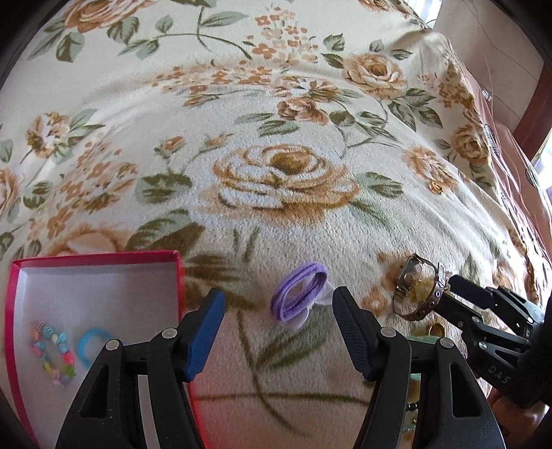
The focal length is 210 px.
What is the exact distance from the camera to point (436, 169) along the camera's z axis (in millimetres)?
295

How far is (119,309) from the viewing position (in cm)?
12.1

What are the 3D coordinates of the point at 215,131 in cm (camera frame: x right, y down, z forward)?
(-8.1, -13.1, 23.3)

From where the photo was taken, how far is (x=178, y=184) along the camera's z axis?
0.19 meters

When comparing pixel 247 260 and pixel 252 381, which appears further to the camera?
pixel 247 260

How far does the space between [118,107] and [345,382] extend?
44.9 cm

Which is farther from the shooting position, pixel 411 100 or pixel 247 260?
pixel 411 100

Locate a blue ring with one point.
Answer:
(92, 345)

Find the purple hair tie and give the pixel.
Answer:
(298, 299)

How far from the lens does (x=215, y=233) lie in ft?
0.56

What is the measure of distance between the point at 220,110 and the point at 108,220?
20.9 cm

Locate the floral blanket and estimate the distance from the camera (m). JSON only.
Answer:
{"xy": [276, 121], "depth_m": 0.264}

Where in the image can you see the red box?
(93, 259)

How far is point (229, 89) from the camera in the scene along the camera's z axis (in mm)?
280

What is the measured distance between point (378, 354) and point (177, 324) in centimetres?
12.5

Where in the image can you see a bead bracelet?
[51, 356]

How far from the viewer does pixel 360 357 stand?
0.07 metres

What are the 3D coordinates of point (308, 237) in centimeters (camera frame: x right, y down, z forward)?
(2.4, 0.0, 17.9)

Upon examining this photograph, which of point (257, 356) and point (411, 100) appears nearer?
point (257, 356)

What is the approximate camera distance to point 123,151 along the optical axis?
20.2 cm

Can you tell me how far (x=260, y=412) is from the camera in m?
0.11

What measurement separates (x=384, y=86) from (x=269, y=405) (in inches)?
23.36

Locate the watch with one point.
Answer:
(413,290)
